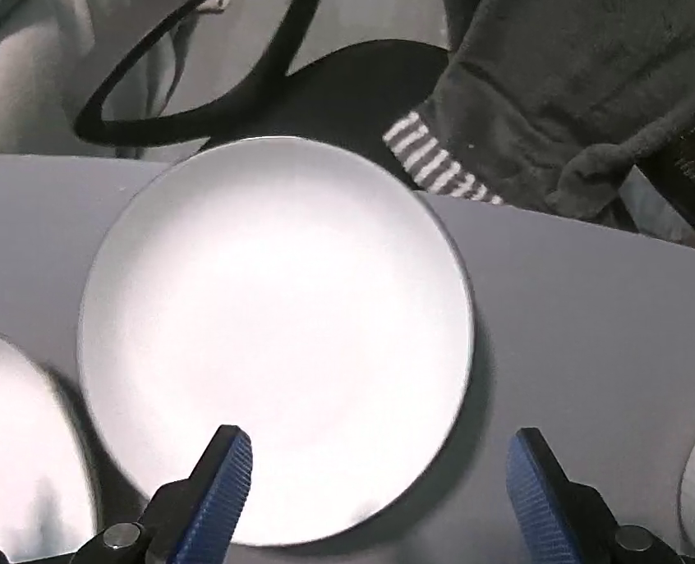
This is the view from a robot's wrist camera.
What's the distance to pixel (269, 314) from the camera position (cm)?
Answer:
21.8 cm from the camera.
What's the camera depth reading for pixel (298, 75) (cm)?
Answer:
It's about 47.2 cm away.
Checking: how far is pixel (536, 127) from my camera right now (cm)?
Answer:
39.3 cm from the camera.
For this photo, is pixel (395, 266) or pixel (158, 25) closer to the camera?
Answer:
I'd say pixel (395, 266).
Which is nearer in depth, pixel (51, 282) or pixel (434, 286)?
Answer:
The nearer one is pixel (434, 286).
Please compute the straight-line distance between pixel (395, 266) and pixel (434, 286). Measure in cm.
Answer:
Just about 1.9 cm.
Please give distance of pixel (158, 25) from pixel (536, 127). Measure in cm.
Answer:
That's roughly 31.7 cm.
